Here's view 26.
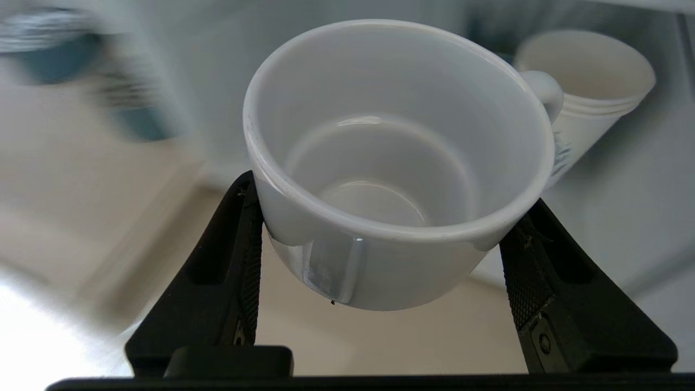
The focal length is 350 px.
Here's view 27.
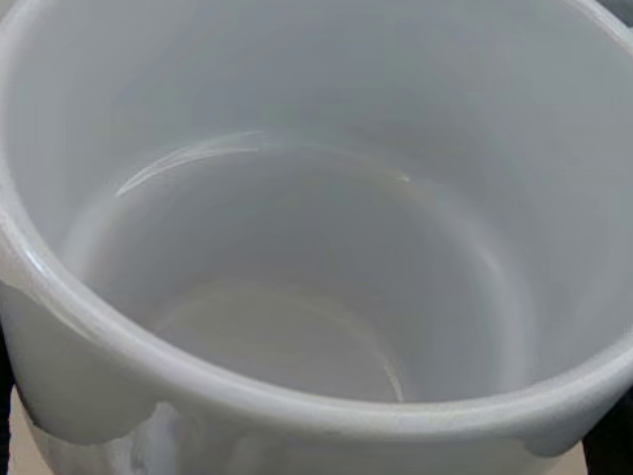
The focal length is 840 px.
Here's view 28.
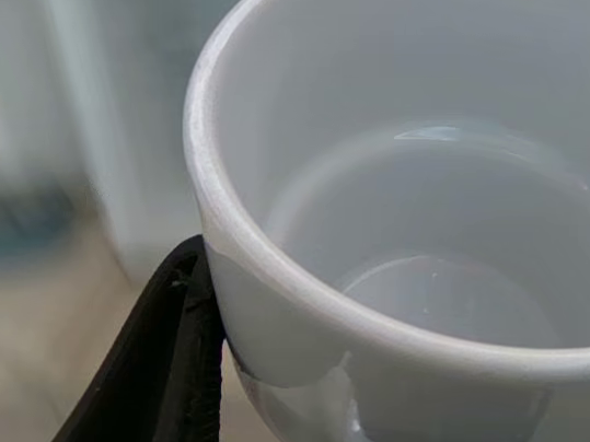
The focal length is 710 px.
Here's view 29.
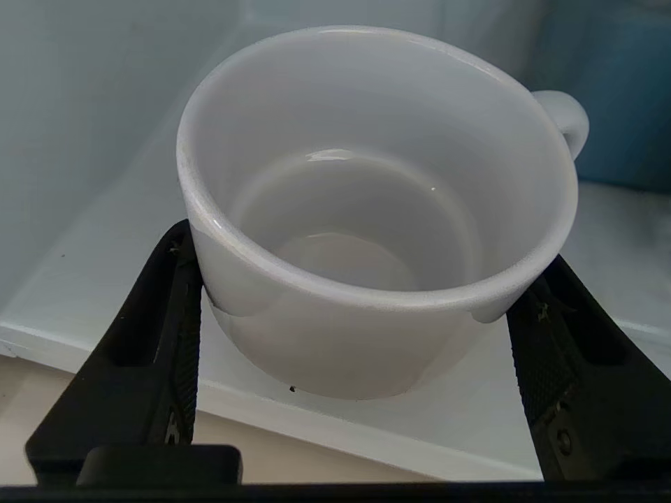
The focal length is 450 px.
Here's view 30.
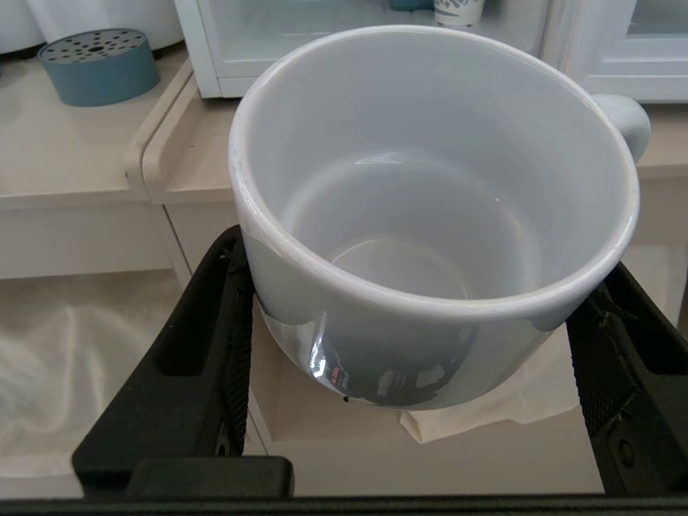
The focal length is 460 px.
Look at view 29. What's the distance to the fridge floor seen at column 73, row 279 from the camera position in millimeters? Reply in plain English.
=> In camera coordinates, the fridge floor seen at column 73, row 279 has a depth of 173 millimetres.
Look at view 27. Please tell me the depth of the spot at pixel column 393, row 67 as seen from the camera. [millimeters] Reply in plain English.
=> The camera is separated from the spot at pixel column 393, row 67 by 127 millimetres.
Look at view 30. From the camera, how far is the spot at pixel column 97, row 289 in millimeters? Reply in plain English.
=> Relative to the camera, the spot at pixel column 97, row 289 sits at a depth of 695 millimetres.
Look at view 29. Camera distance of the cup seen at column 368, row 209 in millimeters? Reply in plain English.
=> Relative to the camera, the cup seen at column 368, row 209 sits at a depth of 133 millimetres.
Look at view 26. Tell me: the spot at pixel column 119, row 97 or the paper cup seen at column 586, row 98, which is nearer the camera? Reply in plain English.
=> Between the spot at pixel column 119, row 97 and the paper cup seen at column 586, row 98, the one closer to the camera is the paper cup seen at column 586, row 98.
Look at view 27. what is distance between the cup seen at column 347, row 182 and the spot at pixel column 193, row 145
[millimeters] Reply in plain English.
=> The distance from the cup seen at column 347, row 182 to the spot at pixel column 193, row 145 is 25 millimetres.
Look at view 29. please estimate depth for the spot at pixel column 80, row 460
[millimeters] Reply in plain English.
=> The spot at pixel column 80, row 460 appears at a camera distance of 60 millimetres.
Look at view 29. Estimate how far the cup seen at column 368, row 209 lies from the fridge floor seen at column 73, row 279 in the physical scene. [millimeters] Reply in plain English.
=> The Euclidean distance from the fridge floor seen at column 73, row 279 to the cup seen at column 368, row 209 measures 122 millimetres.
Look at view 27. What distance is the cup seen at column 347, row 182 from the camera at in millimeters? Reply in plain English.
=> From the lens, the cup seen at column 347, row 182 is about 137 millimetres away.
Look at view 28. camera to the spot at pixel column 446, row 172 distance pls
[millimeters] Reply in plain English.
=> Looking through the camera, the spot at pixel column 446, row 172 is about 133 millimetres away.
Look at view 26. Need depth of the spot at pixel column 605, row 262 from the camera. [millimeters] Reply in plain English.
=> Along the camera's viewing axis, the spot at pixel column 605, row 262 is 219 millimetres out.
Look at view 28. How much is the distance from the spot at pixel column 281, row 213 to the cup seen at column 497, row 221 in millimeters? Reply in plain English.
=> The real-world distance between the spot at pixel column 281, row 213 and the cup seen at column 497, row 221 is approximately 42 millimetres.
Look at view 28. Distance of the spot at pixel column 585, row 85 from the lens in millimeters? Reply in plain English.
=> From the lens, the spot at pixel column 585, row 85 is about 118 millimetres away.
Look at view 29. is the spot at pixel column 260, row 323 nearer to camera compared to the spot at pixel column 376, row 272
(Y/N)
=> Y
